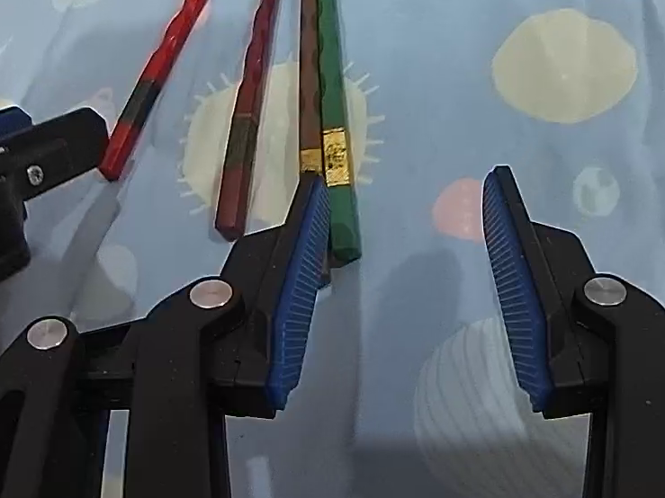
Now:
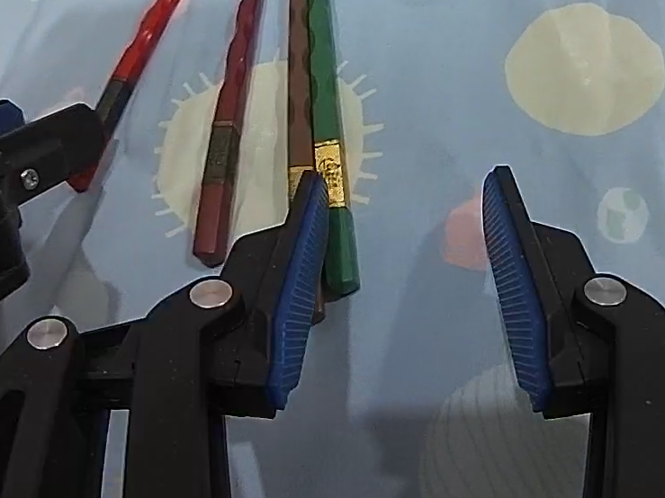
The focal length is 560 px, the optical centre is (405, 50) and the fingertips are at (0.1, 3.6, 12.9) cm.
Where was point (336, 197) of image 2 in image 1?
[342, 176]
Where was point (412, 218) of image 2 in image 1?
[409, 195]
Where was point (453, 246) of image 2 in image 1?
[446, 218]
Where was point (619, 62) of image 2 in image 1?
[594, 60]
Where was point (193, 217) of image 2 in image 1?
[214, 197]
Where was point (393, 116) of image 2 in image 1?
[393, 109]
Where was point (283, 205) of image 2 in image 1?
[288, 197]
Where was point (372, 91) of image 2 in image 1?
[375, 87]
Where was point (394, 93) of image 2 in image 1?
[394, 89]
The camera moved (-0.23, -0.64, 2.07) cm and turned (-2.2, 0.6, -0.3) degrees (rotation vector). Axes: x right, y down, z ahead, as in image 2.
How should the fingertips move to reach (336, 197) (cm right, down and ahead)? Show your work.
In image 1: (342, 176)
Lens distortion: small
Corrected for the turn = (342, 176) rotated by (2.2, -0.6, 0.3) degrees = (336, 153)
Disparity in y = 153 - 197 = -44 px
Pixels from centre = 153 - 50 = 103 px
Depth = (focal length * move down - pixels from centre * move ahead) / disparity = (560 * (-0.64) - 103 * 2.07) / (-44) = (-358.4 - 213.21) / (-44) = -571.61 / (-44) = 13.0 cm
Right of the camera = (x - centre x) * depth / focal length = (336 - 405) * 13.0 / 560 = -1.6 cm
Down from the camera = (y - centre y) * depth / focal length = (197 - 50) * 13.0 / 560 = 3.4 cm
Offset = (right, down, depth) - fingertips = (-1.6, 3.4, 13.0) - (0.1, 3.6, 12.9) = (-1.7, -0.2, 0.1) cm
Between the fingers? yes
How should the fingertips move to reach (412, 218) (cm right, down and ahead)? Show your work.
In image 1: (409, 195)
Lens distortion: small
Corrected for the turn = (409, 195) rotated by (2.2, -0.6, 0.3) degrees = (402, 172)
Disparity in y = 172 - 218 = -46 px
Pixels from centre = 172 - 50 = 122 px
Depth = (focal length * move down - pixels from centre * move ahead) / disparity = (560 * (-0.64) - 122 * 2.07) / (-46) = (-358.4 - 252.54) / (-46) = -610.94 / (-46) = 13.3 cm
Right of the camera = (x - centre x) * depth / focal length = (412 - 405) * 13.3 / 560 = 0.2 cm
Down from the camera = (y - centre y) * depth / focal length = (218 - 50) * 13.3 / 560 = 4.0 cm
Offset = (right, down, depth) - fingertips = (0.2, 4.0, 13.3) - (0.1, 3.6, 12.9) = (0.1, 0.4, 0.4) cm
Between the fingers? yes
